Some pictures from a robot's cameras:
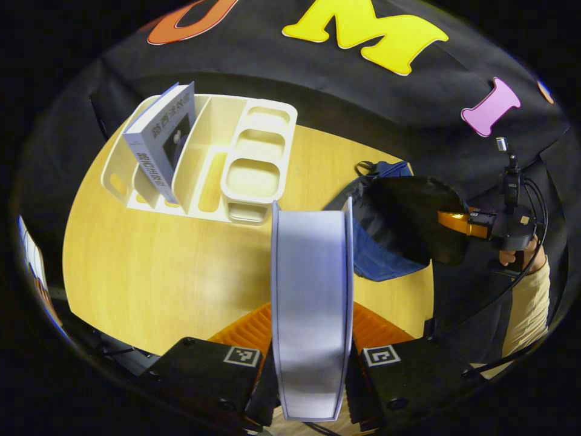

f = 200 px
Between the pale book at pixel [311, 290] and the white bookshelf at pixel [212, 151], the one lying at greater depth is the white bookshelf.
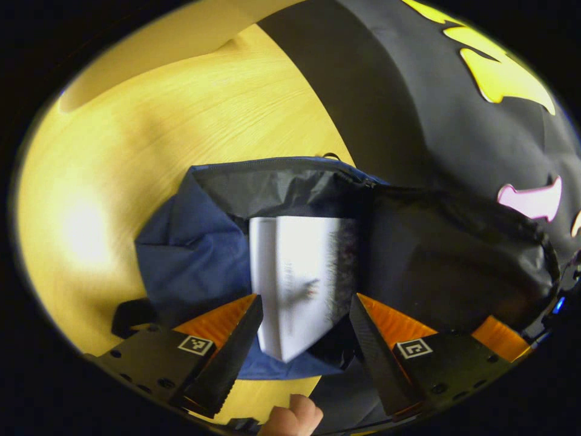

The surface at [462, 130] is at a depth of 20.2 centimetres.
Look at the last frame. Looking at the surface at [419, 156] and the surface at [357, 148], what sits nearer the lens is the surface at [419, 156].
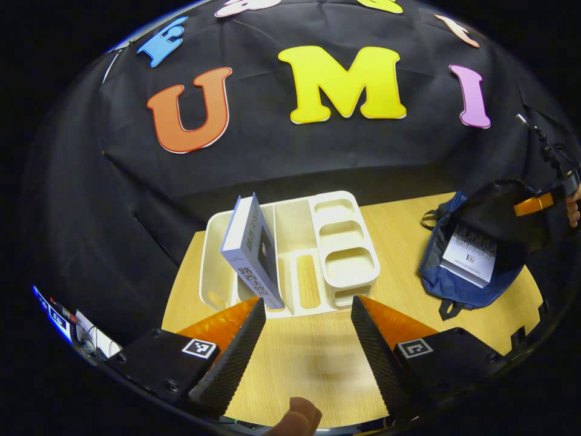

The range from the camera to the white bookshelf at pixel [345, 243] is 33.0 centimetres.
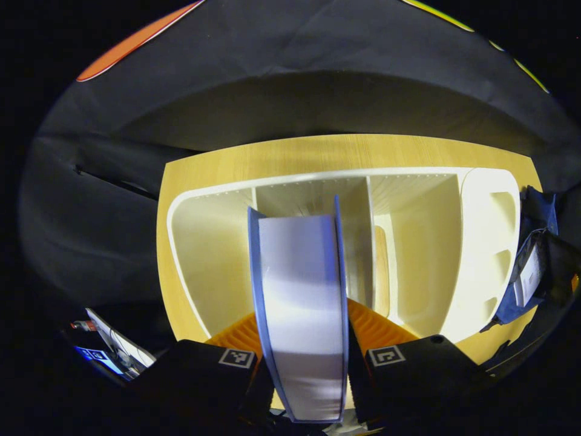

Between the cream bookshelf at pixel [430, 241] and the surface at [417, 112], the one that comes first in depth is the cream bookshelf at pixel [430, 241].
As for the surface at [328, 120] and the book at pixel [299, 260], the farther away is the surface at [328, 120].
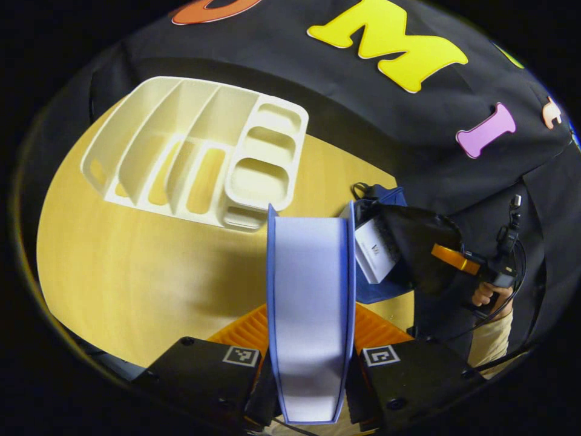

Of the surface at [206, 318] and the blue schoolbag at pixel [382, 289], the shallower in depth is the surface at [206, 318].
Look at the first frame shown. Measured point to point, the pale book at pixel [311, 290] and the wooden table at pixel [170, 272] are 36.9 centimetres apart.
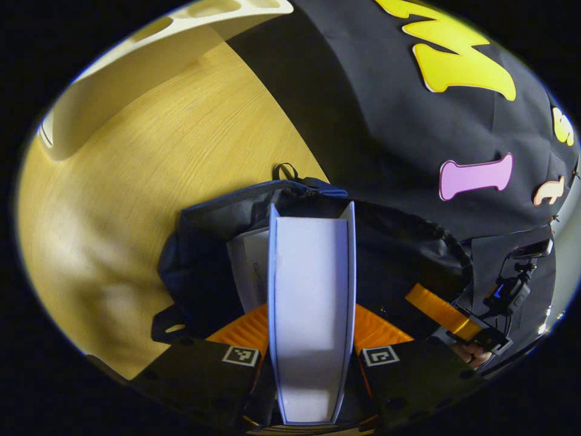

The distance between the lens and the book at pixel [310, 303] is 9.0 centimetres.
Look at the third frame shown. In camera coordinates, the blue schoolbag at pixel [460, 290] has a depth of 27.0 centimetres.
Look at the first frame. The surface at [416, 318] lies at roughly 44.9 centimetres from the camera.
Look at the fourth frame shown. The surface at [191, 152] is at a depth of 36.5 centimetres.
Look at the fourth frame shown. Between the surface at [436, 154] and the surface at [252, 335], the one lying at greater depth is the surface at [436, 154].
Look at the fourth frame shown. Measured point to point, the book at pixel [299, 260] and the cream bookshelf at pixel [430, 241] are 15.9 centimetres apart.
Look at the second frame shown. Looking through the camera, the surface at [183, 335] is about 6.7 centimetres away.
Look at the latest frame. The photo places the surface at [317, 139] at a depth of 45.0 centimetres.
